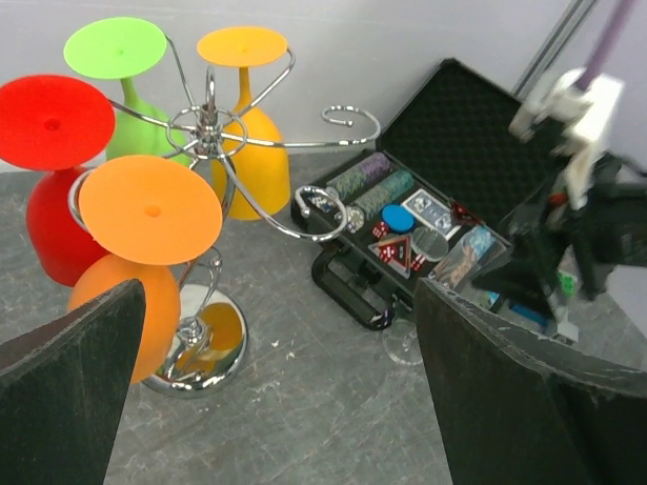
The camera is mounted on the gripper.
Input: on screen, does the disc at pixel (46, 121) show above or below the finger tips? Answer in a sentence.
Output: In the shot, the disc at pixel (46, 121) is above the finger tips.
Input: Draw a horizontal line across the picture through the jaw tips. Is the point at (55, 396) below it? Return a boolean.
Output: True.
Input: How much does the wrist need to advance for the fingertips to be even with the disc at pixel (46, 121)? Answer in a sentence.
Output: The forward offset of the disc at pixel (46, 121) from the gripper's fingertips along the approach axis is 0.147 m.
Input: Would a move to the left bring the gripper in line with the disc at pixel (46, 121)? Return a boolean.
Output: true
